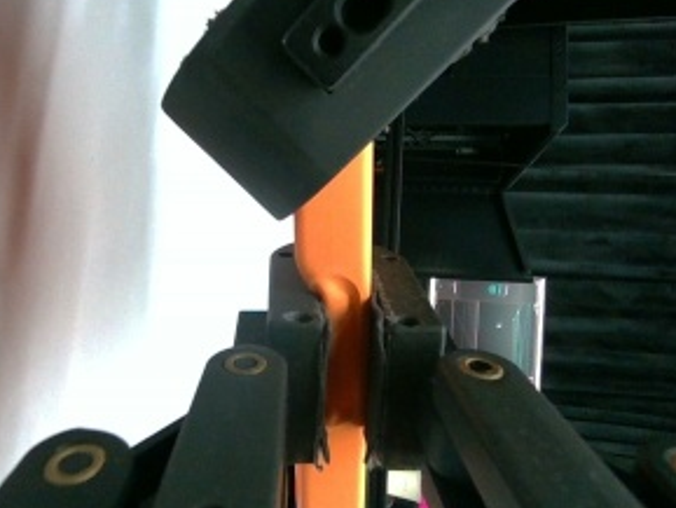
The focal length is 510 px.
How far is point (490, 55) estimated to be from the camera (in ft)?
4.318

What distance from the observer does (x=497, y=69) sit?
1.301 meters

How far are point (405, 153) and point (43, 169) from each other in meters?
1.586

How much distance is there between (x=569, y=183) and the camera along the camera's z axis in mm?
1731

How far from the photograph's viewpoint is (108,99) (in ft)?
0.525

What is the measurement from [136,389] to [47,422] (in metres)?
0.050

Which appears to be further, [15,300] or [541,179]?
[541,179]

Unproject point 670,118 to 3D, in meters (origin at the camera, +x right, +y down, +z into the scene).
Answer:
(1.050, -0.434, 1.725)

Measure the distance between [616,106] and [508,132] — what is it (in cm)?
59.1

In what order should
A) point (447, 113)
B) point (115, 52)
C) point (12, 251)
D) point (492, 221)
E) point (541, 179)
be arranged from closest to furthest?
point (12, 251) → point (115, 52) → point (447, 113) → point (492, 221) → point (541, 179)

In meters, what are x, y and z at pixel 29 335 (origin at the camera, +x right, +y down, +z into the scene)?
(-0.083, 0.022, 0.128)

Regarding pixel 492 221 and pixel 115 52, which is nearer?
pixel 115 52

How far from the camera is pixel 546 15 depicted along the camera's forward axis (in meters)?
1.238

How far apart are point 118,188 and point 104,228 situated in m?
0.016

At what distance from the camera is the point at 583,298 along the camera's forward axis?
1709 mm

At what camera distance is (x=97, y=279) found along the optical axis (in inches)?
6.24

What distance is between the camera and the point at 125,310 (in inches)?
6.91

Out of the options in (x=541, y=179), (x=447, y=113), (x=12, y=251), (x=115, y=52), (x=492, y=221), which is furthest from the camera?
(x=541, y=179)

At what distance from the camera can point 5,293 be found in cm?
11.9

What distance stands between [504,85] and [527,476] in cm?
137.0

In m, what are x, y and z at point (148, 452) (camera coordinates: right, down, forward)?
(-0.023, 0.024, 0.059)

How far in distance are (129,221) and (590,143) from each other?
1826mm
